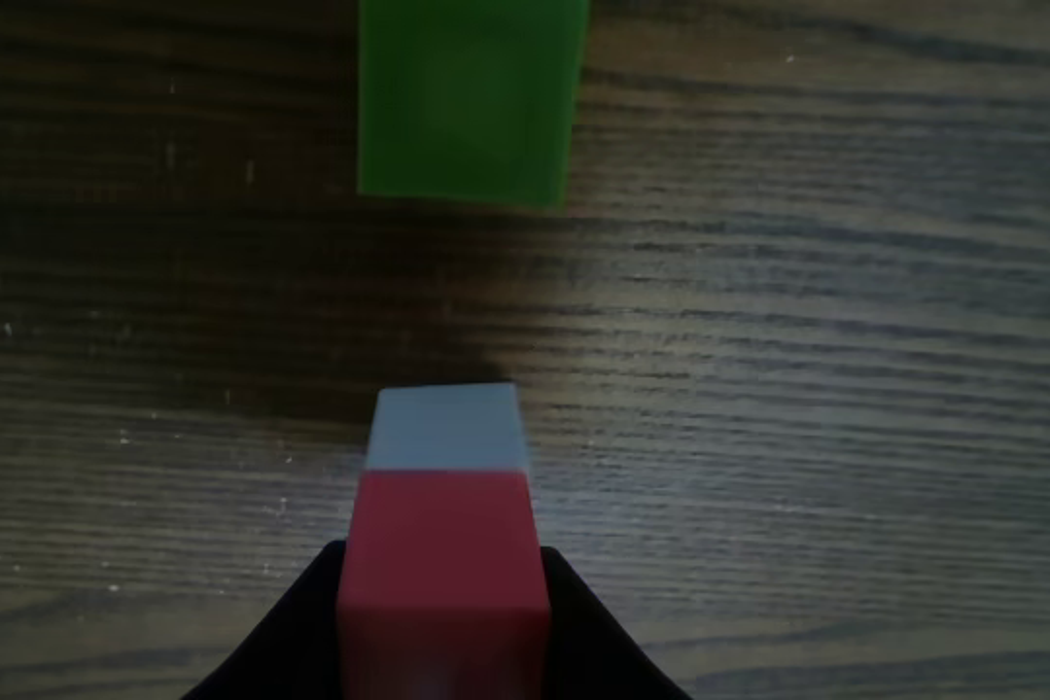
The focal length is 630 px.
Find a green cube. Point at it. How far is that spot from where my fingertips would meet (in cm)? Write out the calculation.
Where the fingertips would meet: pixel (434, 584), depth ≈ 9.6 cm
Green cube: pixel (467, 98), depth ≈ 7.2 cm
Forward = object depth - fingertip depth = 7.2 - 9.6 = -2.4 cm
Right of the fingertips ≈ 0.4 cm
Down from the fingertips ≈ -6.5 cm
Straight-line distance = √(forward² + right² + down²) = √((-2.4)² + 0.4² + (-6.5)²) = 6.9 cm
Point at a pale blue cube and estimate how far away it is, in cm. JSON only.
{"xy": [444, 428], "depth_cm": 10.8}
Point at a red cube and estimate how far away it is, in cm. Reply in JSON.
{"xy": [442, 564], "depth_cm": 7.9}
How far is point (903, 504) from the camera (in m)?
0.131
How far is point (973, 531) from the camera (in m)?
0.133
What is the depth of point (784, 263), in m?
0.110
